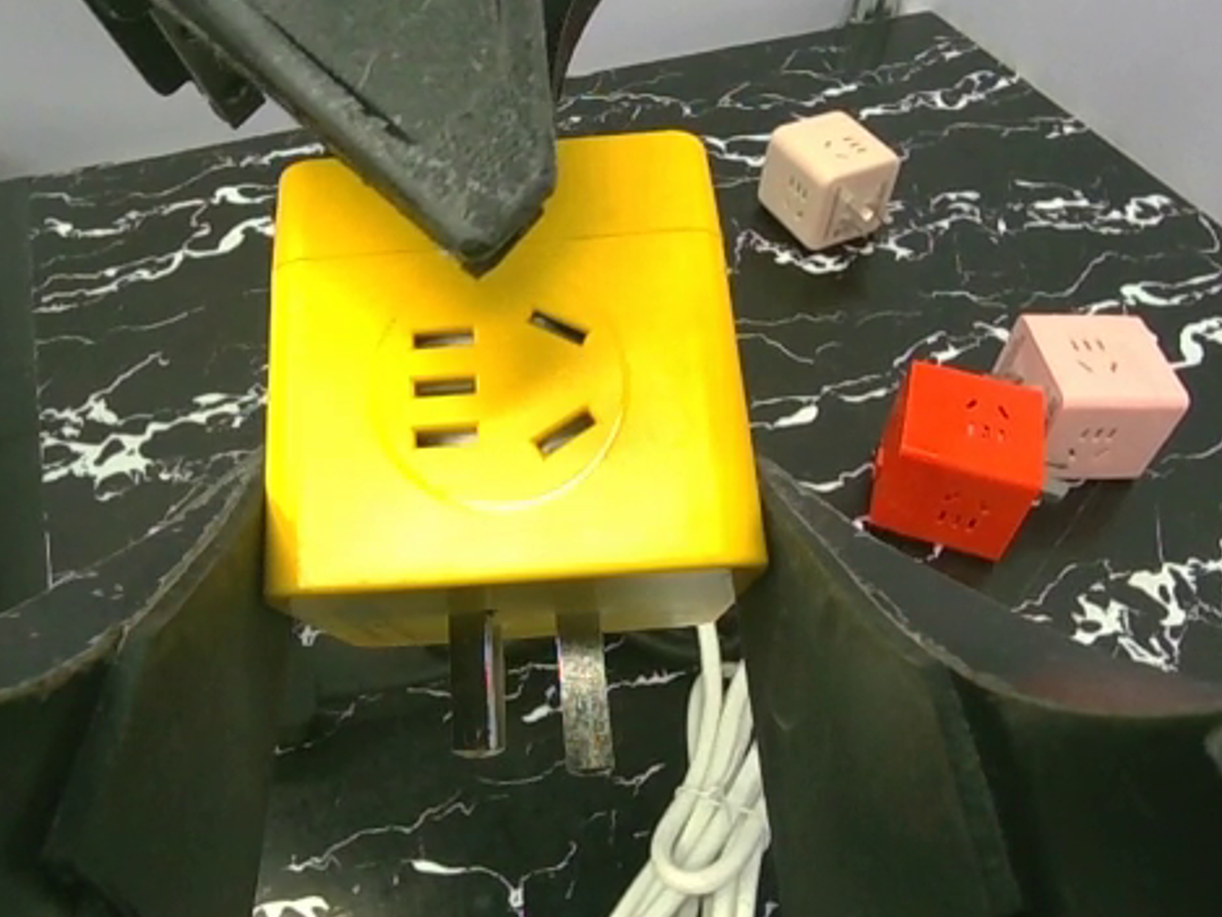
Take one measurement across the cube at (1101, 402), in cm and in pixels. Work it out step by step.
Physical span ≈ 8.6 cm
Edges: (1056, 316), (1139, 475)
Span in pixels = √((1139 - 1056)² + (475 - 316)²) = 179 px
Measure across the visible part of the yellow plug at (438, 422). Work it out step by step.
Physical span ≈ 5.7 cm
Edges: (269, 437), (744, 397)
Span in pixels = √((744 - 269)² + (437 - 397)²) = 477 px
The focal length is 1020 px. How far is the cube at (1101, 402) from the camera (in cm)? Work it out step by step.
Distance from the camera = focal length × physical span / span in pixels = 1020 × 8.6 / 179 = 49.0 cm
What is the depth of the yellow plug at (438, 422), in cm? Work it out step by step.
Distance from the camera = focal length × physical span / span in pixels = 1020 × 5.7 / 477 = 12.2 cm
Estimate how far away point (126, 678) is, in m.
0.080
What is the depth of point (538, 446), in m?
0.120
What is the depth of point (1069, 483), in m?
0.494
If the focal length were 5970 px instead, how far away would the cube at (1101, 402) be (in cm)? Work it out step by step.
Distance from the camera = focal length × physical span / span in pixels = 5970 × 8.6 / 179 = 286.8 cm
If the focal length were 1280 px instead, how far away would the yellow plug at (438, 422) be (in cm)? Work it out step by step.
Distance from the camera = focal length × physical span / span in pixels = 1280 × 5.7 / 477 = 15.3 cm
